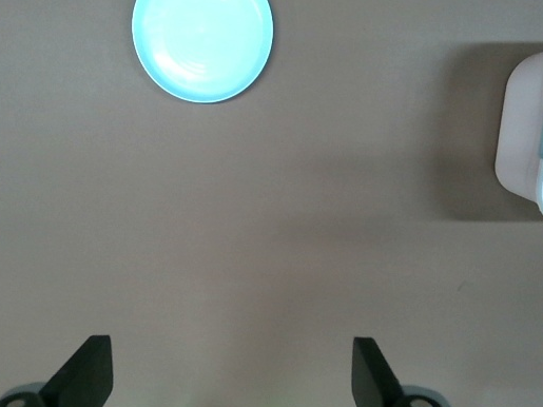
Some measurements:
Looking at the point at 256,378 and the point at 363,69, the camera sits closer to the point at 363,69.
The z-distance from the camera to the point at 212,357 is 66.3 cm.
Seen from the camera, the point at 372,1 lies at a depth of 55.6 cm.
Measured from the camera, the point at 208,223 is 61.2 cm away.
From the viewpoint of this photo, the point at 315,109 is 58.4 cm away.
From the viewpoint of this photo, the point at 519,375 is 70.3 cm away.
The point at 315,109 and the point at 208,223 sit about 22.9 cm from each other.
